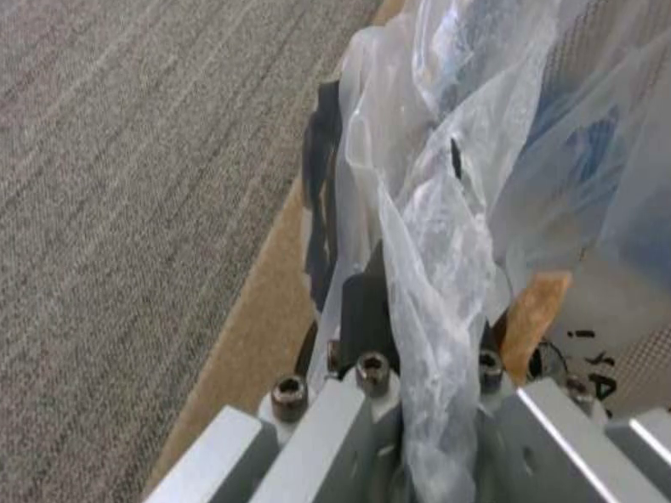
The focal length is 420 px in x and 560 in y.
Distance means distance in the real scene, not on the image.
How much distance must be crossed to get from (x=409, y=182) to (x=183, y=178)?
1.353 ft

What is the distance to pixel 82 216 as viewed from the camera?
44.1 centimetres

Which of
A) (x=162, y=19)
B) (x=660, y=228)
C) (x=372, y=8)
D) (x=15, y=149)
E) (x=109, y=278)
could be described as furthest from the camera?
(x=372, y=8)

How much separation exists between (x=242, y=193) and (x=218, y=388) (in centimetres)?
17.6

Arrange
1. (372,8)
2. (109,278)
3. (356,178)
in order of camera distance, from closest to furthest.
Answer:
(356,178) < (109,278) < (372,8)

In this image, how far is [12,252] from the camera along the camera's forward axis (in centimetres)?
41.4

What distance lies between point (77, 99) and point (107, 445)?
322 millimetres

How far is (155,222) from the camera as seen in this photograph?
1.472 feet

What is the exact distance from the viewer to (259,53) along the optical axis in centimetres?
58.4

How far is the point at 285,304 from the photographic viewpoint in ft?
1.37

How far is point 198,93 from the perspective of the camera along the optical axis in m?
0.54

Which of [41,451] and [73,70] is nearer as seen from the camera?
[41,451]

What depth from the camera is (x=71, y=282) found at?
40.8 centimetres

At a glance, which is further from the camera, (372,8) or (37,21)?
(372,8)

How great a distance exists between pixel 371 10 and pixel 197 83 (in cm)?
29.1

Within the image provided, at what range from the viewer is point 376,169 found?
12.7 centimetres

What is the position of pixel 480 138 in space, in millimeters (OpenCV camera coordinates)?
(38, -22, 106)

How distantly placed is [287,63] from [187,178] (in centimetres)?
19.6

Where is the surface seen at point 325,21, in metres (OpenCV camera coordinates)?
(-0.014, -0.260, 0.634)

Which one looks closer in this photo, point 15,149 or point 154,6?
point 15,149

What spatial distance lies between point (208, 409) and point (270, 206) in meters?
0.18

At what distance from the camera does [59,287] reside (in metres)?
0.40

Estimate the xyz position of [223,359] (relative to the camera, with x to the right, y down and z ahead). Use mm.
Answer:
(-103, 75, 387)
